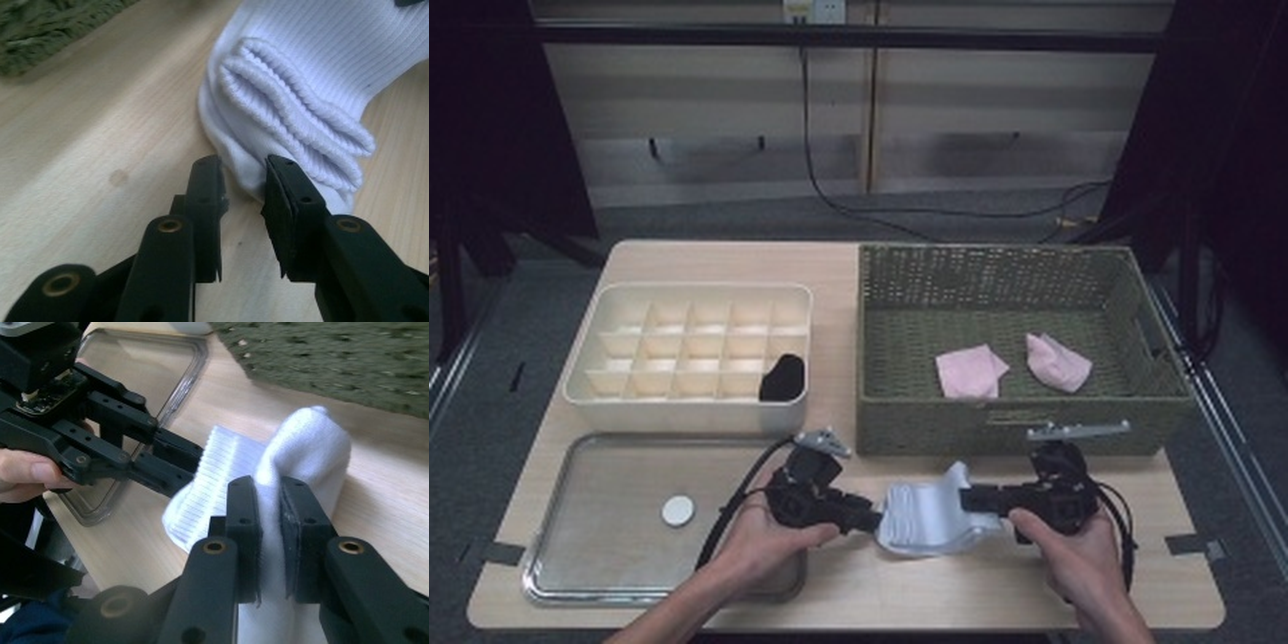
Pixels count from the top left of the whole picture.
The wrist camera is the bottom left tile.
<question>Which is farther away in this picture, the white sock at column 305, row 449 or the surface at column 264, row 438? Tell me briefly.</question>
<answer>The surface at column 264, row 438 is deeper.</answer>
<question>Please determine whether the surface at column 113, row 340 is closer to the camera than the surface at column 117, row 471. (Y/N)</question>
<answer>N.</answer>
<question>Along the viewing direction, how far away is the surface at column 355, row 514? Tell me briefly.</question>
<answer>140 mm.</answer>
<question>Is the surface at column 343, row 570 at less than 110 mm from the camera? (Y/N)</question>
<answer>Y.</answer>
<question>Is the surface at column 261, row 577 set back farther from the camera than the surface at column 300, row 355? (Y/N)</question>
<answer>N.</answer>
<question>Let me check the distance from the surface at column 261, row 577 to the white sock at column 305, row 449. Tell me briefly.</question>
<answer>Roughly 51 mm.</answer>
